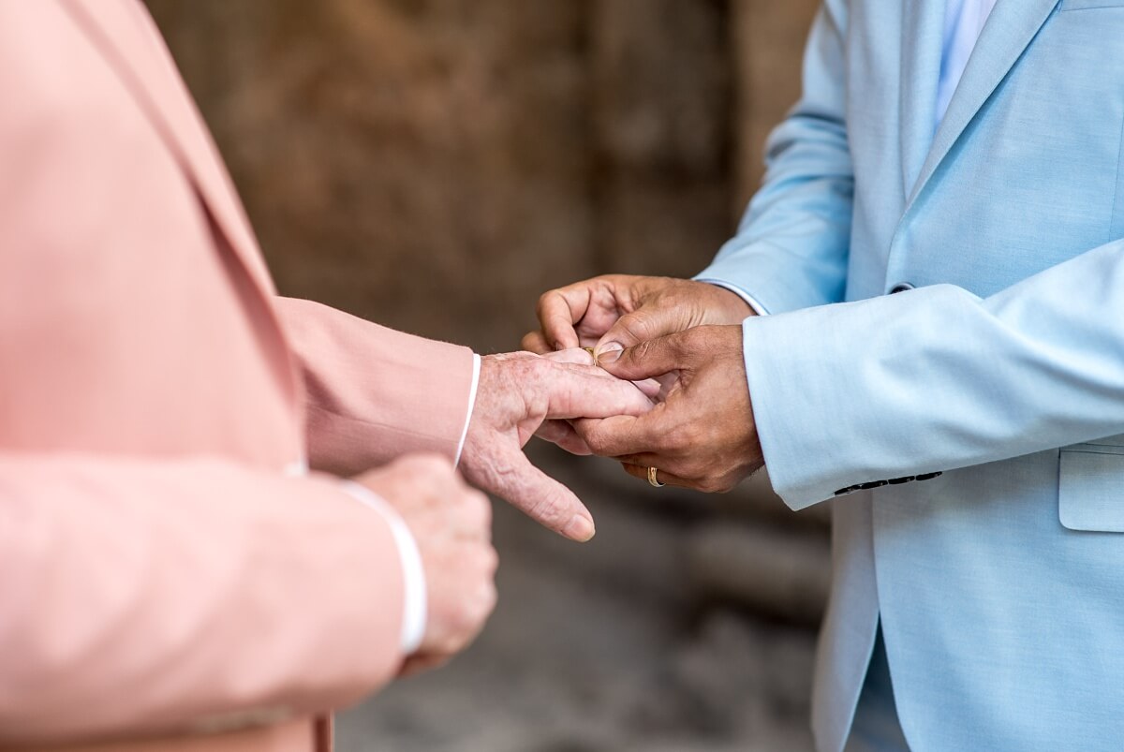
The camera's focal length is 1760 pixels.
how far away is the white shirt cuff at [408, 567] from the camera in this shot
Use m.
0.997 m

